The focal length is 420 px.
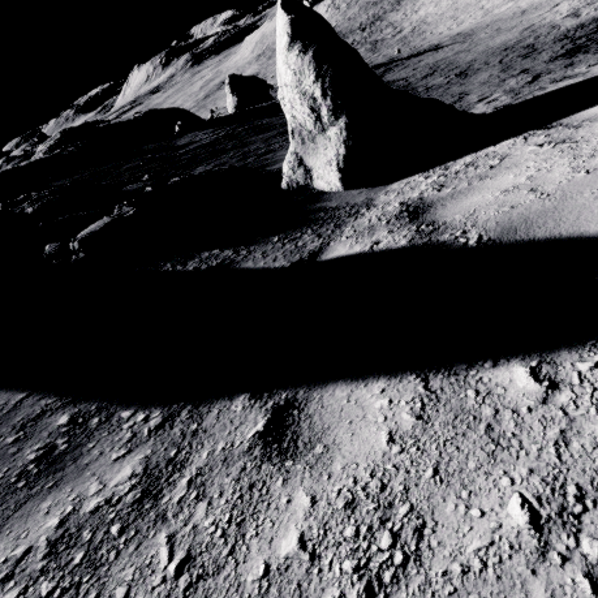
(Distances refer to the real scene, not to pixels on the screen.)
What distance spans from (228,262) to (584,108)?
4.41 metres

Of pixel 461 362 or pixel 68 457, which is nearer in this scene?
pixel 461 362

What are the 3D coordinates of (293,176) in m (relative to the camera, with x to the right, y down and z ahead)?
(-0.05, -1.89, 6.86)

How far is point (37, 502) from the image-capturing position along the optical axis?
2.04m

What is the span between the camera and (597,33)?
14.9 meters

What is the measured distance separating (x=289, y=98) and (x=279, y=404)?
18.3ft

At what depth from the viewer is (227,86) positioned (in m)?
34.3

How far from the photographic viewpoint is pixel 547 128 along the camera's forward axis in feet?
15.5

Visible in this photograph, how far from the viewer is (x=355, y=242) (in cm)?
391

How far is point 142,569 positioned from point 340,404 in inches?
39.3

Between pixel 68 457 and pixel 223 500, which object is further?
pixel 68 457

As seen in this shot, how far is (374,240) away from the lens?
3.70 meters

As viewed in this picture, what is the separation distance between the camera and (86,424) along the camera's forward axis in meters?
2.56

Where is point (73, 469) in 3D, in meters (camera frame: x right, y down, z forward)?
(-1.18, 0.91, 2.20)

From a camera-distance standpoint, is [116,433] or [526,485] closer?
[526,485]

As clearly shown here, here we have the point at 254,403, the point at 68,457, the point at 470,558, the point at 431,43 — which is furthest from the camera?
the point at 431,43

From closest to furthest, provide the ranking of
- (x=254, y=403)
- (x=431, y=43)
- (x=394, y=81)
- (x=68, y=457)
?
(x=254, y=403) → (x=68, y=457) → (x=394, y=81) → (x=431, y=43)

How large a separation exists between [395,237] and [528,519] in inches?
105

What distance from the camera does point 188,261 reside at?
5.04 m

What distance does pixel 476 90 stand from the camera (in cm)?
1274

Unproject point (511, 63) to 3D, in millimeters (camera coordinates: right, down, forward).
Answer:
(7574, -8245, 15226)

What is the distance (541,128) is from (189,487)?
5.31 metres

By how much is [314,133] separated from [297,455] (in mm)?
5649
